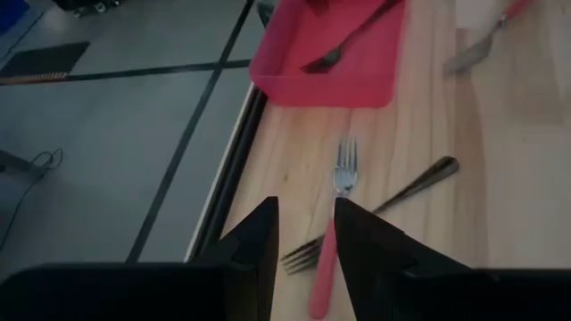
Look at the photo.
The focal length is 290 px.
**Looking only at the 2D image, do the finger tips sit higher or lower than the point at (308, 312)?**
Higher.

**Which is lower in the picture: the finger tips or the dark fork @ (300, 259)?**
The dark fork @ (300, 259).

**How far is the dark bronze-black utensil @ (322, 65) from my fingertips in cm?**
35.8 cm.

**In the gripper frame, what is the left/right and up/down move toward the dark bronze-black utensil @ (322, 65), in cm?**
4.0 cm to the right / 4.6 cm up.

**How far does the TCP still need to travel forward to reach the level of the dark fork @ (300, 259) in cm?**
15.4 cm.

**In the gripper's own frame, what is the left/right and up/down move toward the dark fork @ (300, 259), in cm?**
0.3 cm to the right / 14.4 cm down.

